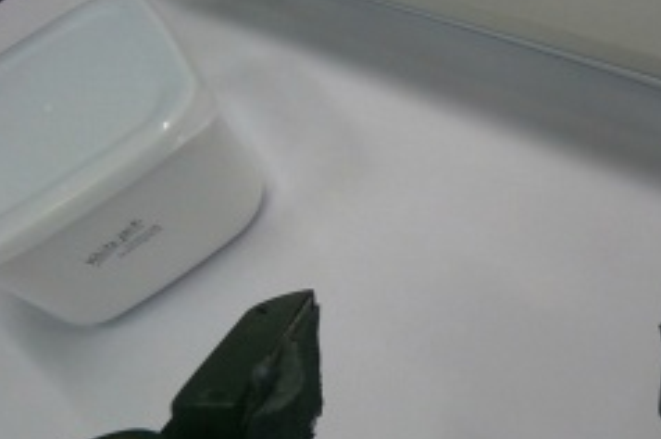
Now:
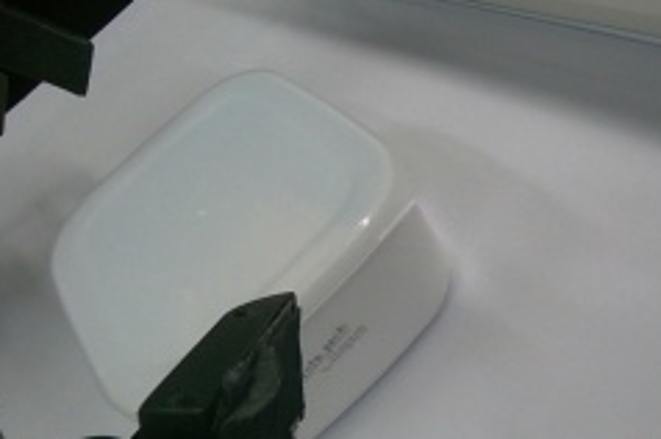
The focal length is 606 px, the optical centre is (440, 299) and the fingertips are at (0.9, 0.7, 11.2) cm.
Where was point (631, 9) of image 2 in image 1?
[541, 23]
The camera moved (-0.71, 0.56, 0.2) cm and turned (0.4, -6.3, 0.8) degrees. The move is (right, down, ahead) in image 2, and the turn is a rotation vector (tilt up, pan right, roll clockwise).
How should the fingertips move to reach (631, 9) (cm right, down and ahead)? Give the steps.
Same point in image 1: (541, 23)
Lens distortion: small, but the point shifts too little to triangulate reliably
Depth by eye ≈ 24.9 cm
Right of the camera = (x - centre x) * depth / focal length = (631 - 440) * 24.9 / 606 = 7.8 cm
Down from the camera = (y - centre y) * depth / focal length = (9 - 299) * 24.9 / 606 = -11.9 cm
Offset = (right, down, depth) - fingertips = (7.8, -11.9, 24.9) - (0.9, 0.7, 11.2) = (6.9, -12.6, 13.7) cm
Would the fingertips close on that exact spot? no
